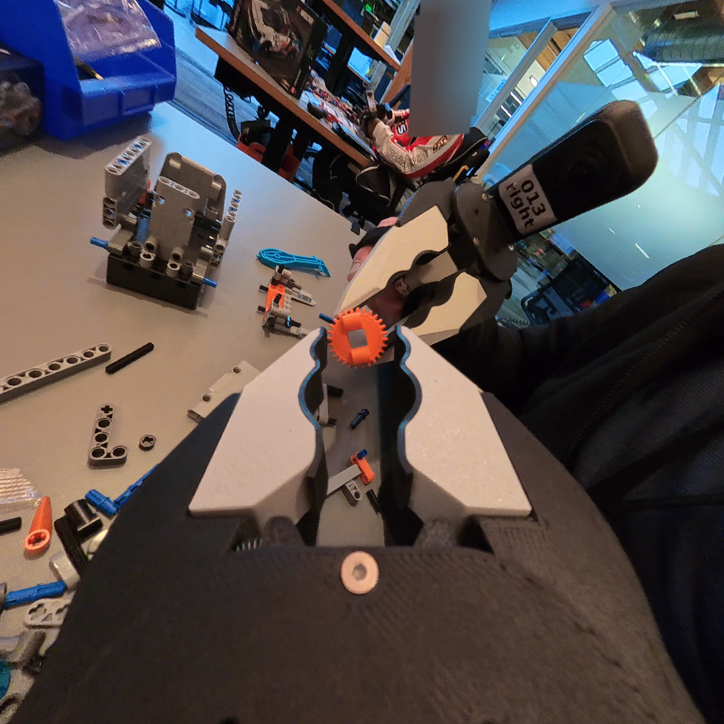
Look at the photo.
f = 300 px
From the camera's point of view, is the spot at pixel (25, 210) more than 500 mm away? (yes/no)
no
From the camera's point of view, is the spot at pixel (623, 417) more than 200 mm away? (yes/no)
yes
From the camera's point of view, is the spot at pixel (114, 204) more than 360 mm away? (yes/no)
no
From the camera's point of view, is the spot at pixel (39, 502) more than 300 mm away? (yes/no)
no
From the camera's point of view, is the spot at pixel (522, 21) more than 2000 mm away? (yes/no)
yes
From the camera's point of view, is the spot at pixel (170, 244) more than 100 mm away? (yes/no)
yes
